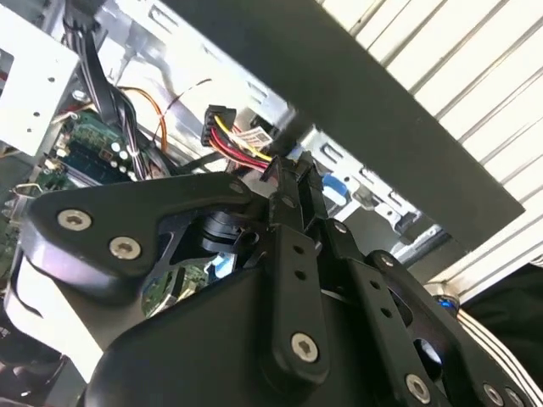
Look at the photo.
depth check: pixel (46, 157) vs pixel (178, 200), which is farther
Pixel (46, 157) is the more distant one.

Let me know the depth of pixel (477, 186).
Depth: 167 millimetres.

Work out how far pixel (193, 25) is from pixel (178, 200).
Somewhere around 76 millimetres.

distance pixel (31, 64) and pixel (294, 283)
Best guess: 150 millimetres.

